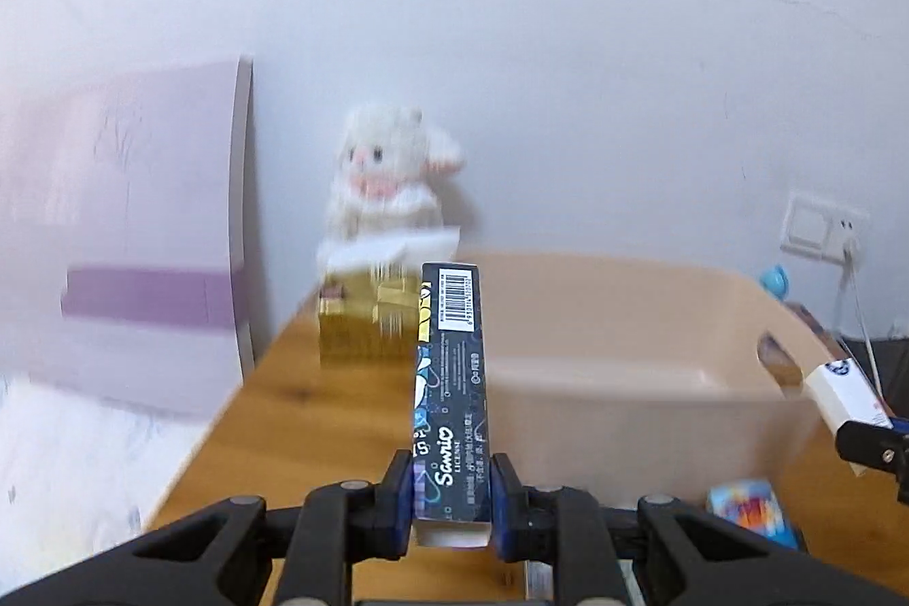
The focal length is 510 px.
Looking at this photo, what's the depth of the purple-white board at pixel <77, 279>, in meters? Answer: 0.68 m
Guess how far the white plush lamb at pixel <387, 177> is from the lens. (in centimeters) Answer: 56 cm
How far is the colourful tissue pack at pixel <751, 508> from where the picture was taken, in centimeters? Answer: 28 cm
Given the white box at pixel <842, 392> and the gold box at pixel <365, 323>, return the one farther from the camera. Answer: The gold box
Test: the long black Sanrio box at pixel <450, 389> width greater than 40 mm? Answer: No
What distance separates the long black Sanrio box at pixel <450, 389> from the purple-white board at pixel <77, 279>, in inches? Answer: 32 in
